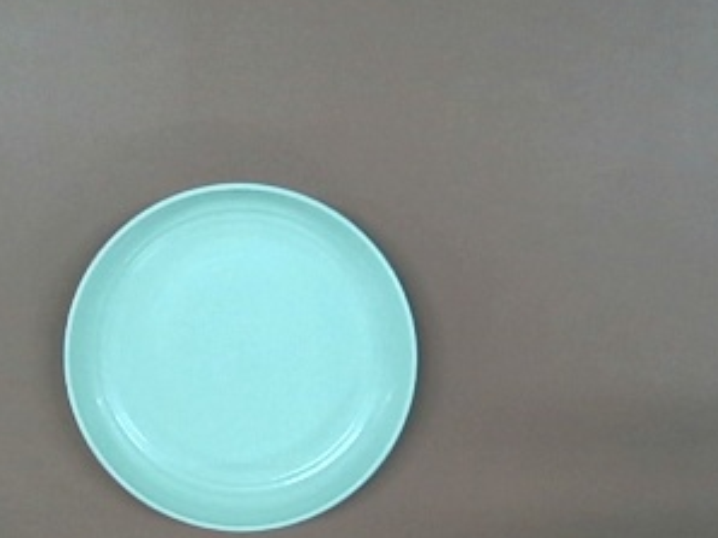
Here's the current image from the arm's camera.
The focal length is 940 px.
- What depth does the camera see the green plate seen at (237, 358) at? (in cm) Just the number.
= 54.1
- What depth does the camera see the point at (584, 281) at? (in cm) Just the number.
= 55.3
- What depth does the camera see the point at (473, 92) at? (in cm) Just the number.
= 54.1
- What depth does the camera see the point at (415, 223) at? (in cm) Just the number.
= 54.5
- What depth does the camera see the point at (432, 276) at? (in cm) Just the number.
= 54.8
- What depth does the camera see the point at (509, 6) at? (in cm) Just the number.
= 53.9
